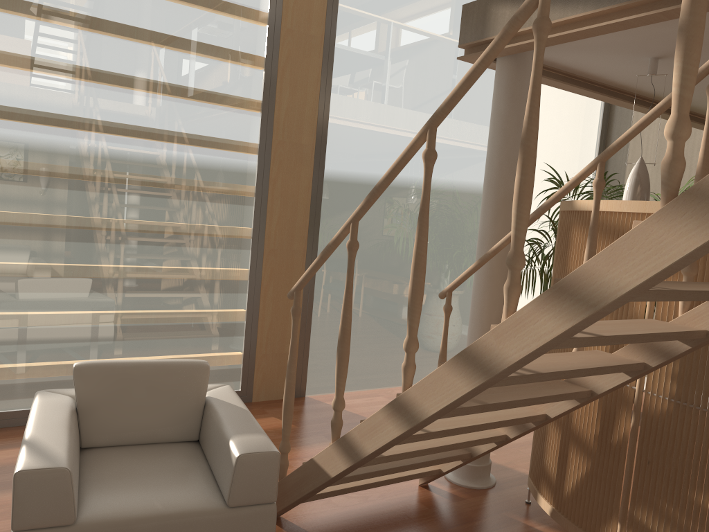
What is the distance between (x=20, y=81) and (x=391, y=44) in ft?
8.96

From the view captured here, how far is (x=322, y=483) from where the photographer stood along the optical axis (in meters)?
2.52

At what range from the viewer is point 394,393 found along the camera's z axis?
519cm

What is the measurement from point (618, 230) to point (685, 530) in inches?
48.2

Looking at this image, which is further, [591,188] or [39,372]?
[591,188]

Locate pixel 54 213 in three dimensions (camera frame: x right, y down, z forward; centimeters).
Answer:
(-183, -32, 374)

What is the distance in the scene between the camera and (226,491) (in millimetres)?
2255

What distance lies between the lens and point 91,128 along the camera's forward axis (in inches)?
150

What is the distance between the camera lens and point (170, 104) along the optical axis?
405cm

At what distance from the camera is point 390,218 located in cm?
516

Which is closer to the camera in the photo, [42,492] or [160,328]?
[42,492]

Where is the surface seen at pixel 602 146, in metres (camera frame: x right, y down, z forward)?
(2.66, -1.28, 6.57)

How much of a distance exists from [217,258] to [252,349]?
74 cm

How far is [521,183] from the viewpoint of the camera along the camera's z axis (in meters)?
1.70

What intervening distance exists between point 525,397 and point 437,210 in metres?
3.25

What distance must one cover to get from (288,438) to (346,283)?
884 millimetres

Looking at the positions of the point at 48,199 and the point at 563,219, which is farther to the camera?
the point at 48,199

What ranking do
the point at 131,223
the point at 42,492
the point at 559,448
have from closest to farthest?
the point at 42,492, the point at 559,448, the point at 131,223

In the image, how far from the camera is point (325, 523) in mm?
2936

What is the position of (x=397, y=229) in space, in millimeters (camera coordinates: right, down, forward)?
(361, -308, 5208)

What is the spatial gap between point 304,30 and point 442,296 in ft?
7.81

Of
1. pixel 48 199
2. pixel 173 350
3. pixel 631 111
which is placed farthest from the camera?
pixel 631 111

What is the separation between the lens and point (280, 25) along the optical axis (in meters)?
4.40
